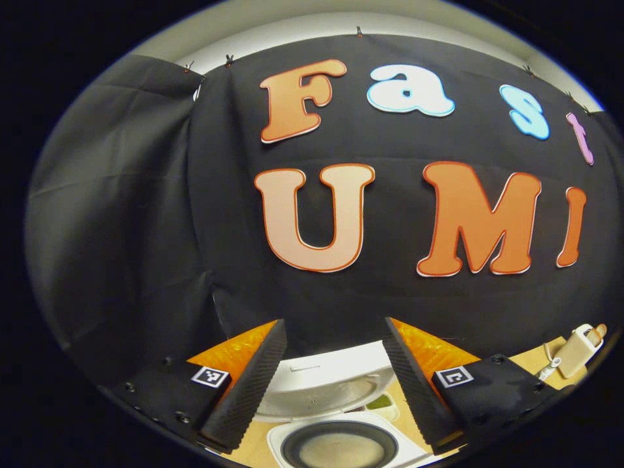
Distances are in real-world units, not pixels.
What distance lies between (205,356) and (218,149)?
693 millimetres

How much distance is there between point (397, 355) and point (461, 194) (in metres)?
0.455

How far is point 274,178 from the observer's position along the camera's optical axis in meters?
0.545

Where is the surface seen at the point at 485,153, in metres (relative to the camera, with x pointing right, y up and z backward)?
(0.422, 0.235, -0.341)

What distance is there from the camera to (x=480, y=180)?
1.184ft

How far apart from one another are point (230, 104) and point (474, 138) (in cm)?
77.4

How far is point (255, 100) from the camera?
52.1 centimetres

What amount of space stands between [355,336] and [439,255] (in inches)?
14.60

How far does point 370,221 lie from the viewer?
47.6cm

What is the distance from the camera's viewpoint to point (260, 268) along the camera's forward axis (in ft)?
2.080

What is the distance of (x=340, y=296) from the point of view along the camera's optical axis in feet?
1.779

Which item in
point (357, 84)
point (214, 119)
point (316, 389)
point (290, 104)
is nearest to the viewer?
point (316, 389)

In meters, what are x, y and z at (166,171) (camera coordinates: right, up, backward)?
(-0.478, 0.228, -0.523)

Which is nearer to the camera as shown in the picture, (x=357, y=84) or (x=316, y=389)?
(x=316, y=389)

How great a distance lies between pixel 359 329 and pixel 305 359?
0.437m

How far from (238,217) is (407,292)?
21.46 inches

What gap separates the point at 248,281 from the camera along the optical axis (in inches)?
25.76

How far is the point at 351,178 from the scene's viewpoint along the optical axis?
47.0cm

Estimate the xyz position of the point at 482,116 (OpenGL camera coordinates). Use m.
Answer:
(0.436, 0.365, -0.317)

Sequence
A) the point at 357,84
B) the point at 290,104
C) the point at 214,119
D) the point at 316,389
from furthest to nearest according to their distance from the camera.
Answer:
the point at 214,119, the point at 290,104, the point at 357,84, the point at 316,389

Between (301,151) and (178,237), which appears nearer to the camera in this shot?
(301,151)

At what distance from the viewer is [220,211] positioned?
2.048 feet
